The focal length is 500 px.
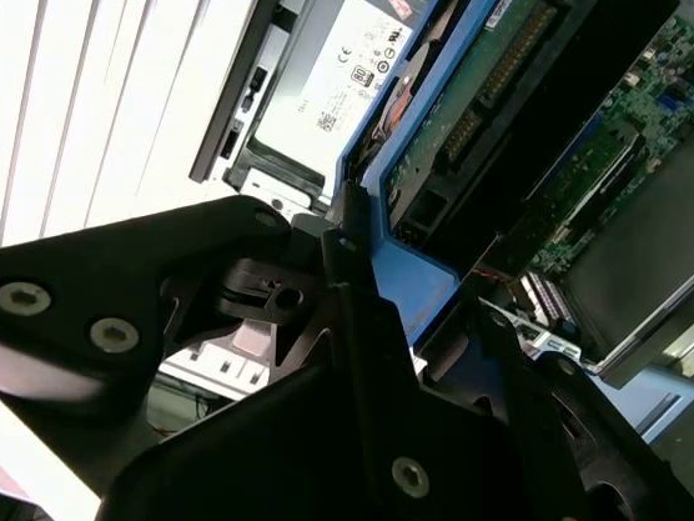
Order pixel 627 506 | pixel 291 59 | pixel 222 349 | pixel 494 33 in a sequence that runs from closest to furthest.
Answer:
pixel 627 506 < pixel 494 33 < pixel 291 59 < pixel 222 349

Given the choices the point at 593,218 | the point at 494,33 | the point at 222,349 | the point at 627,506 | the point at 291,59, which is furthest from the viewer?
the point at 222,349

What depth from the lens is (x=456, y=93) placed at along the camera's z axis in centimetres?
13.9

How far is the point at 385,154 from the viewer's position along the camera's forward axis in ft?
0.556

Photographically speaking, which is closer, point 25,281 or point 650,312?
point 25,281

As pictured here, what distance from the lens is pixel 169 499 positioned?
0.057 metres

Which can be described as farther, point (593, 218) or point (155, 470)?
point (593, 218)

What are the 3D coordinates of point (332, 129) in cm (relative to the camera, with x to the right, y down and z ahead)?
(-0.9, -8.1, 30.7)

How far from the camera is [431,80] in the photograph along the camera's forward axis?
155 mm

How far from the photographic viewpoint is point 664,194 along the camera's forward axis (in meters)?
0.419

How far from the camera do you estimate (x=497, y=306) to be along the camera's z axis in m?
0.346

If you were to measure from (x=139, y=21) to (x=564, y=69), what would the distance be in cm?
41.4

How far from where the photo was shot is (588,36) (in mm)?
115

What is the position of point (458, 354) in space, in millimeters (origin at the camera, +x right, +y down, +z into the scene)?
(29, 24, 126)

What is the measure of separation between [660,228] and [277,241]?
39.9 cm

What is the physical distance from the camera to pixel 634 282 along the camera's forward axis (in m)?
0.393

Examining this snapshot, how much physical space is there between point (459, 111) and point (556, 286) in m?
0.411

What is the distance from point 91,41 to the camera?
1.432ft

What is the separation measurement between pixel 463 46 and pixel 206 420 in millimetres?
124

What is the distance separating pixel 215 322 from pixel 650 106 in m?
0.455

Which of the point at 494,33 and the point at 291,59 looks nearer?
the point at 494,33

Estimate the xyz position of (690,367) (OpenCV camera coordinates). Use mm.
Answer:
(422, 132, 586)

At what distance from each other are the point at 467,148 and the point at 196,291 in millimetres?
79
